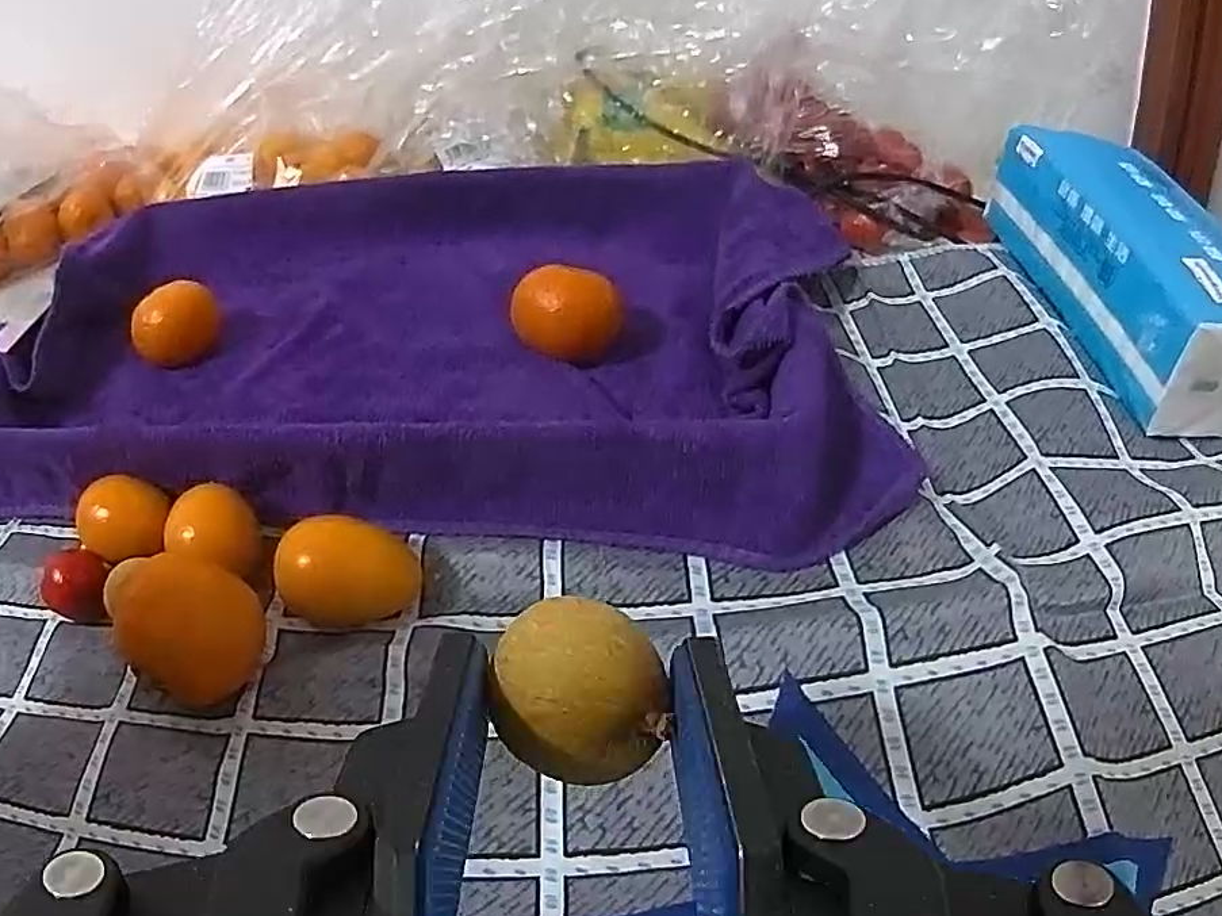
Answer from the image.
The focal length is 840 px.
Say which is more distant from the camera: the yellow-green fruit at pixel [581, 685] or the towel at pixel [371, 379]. The towel, I'd say.
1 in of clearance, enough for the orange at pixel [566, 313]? Nope.
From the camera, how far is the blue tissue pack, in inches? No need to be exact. It's 9 in away.
